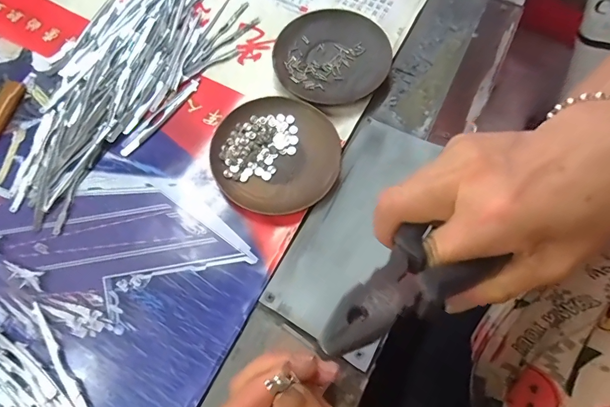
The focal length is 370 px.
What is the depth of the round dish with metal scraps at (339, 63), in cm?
38.0
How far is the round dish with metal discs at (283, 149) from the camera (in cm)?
34.3
